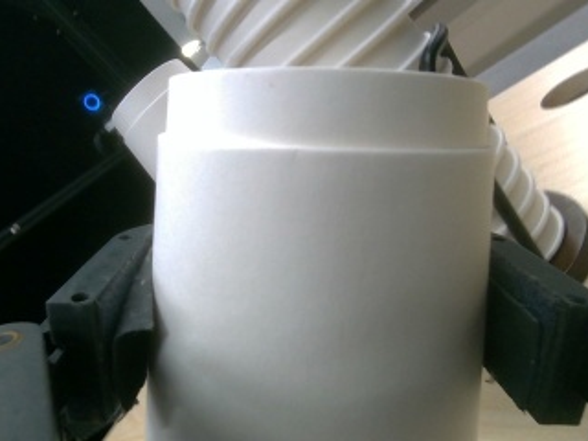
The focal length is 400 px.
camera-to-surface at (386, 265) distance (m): 0.062
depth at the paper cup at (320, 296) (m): 0.061
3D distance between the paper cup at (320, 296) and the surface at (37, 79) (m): 1.602
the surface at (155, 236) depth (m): 0.077
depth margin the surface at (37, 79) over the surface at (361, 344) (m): 1.240
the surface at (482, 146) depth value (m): 0.073
